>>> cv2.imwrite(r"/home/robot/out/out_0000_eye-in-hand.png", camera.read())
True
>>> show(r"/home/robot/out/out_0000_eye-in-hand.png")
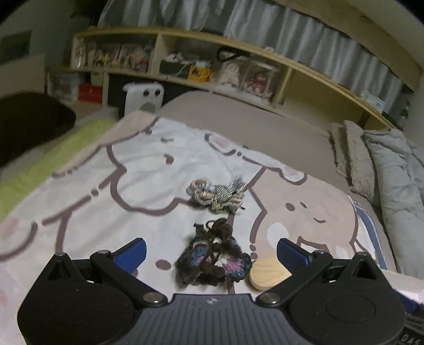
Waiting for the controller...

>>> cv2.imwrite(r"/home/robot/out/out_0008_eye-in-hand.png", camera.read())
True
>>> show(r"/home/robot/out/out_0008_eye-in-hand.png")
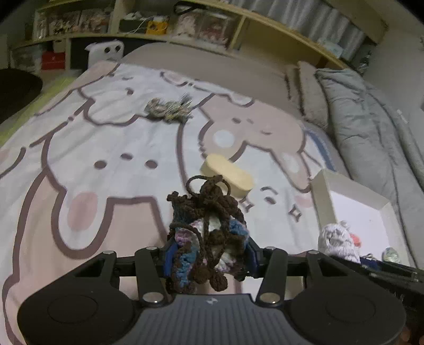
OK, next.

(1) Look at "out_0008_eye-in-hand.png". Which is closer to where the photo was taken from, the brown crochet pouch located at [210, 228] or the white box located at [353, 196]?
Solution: The brown crochet pouch.
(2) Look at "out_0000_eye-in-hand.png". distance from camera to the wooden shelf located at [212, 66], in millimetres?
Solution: 941 mm.
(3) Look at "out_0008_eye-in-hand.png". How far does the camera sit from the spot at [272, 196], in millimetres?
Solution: 350 mm.
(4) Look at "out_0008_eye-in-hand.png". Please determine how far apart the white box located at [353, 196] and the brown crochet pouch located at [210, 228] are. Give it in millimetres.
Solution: 472 mm.
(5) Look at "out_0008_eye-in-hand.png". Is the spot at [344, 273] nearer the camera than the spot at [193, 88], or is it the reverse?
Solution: The spot at [344, 273].
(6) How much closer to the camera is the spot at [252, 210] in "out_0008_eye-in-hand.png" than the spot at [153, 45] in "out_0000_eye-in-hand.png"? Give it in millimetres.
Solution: 591 mm.
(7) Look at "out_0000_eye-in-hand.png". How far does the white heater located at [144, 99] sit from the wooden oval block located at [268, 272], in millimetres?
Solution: 939 mm.
